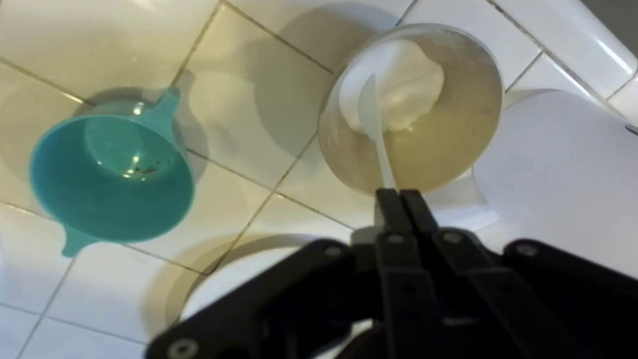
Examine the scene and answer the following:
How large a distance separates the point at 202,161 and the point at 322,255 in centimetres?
25.9

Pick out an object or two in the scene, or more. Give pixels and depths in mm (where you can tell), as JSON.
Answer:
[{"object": "bowl", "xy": [480, 114], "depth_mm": 312}, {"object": "thin white plastic utensil", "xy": [378, 132]}, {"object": "teal two-handled cup", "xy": [59, 193], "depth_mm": 288}]

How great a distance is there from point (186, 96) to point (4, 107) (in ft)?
0.41

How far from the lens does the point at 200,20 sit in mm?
297

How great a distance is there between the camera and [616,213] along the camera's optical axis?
267mm

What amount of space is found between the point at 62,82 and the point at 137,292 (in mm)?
209

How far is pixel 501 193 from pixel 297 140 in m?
0.16

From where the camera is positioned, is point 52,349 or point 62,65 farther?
point 52,349

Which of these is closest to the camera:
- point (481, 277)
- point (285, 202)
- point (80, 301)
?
point (481, 277)

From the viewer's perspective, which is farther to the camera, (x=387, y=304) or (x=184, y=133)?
(x=184, y=133)

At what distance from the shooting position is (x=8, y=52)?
0.29m

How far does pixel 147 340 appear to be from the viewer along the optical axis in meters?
0.46

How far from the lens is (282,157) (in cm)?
36.5

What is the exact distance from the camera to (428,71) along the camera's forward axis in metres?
0.32

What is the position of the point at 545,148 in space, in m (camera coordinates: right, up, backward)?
(0.166, 0.023, -0.328)

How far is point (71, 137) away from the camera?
0.29m

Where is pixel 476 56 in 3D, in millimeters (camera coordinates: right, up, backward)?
(99, 78, -281)

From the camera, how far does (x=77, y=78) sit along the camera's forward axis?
0.31 metres
